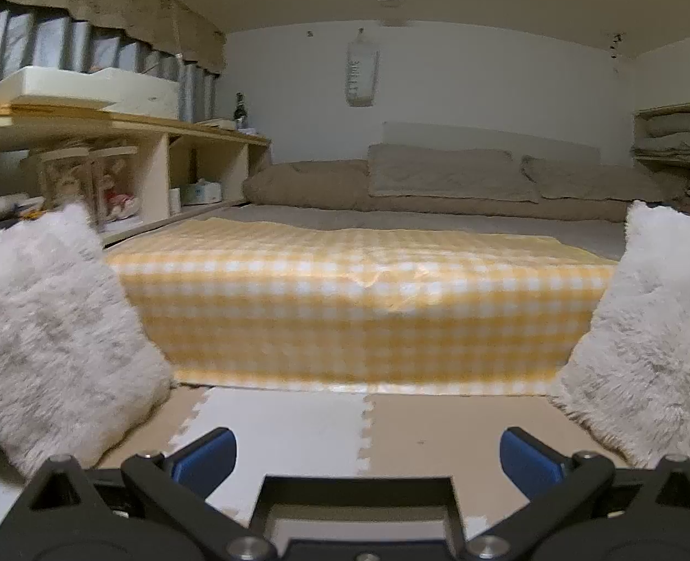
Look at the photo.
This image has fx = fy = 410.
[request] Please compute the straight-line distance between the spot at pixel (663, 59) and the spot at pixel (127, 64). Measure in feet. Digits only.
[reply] 7.9
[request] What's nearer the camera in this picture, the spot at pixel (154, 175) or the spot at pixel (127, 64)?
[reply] spot at pixel (154, 175)
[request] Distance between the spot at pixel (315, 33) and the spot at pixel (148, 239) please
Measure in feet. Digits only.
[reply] 5.2
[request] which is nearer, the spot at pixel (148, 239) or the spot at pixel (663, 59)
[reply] spot at pixel (148, 239)
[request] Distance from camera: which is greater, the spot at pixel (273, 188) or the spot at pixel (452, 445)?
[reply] spot at pixel (273, 188)
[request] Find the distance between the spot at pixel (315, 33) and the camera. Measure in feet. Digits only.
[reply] 6.0
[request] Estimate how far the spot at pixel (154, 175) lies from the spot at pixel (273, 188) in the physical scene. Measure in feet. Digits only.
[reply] 2.4
